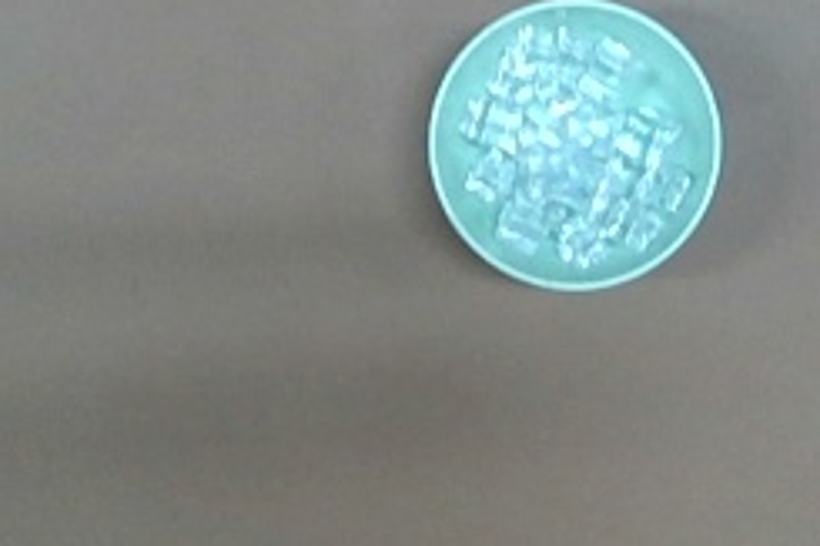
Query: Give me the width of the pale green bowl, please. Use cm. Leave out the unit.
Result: 13.7
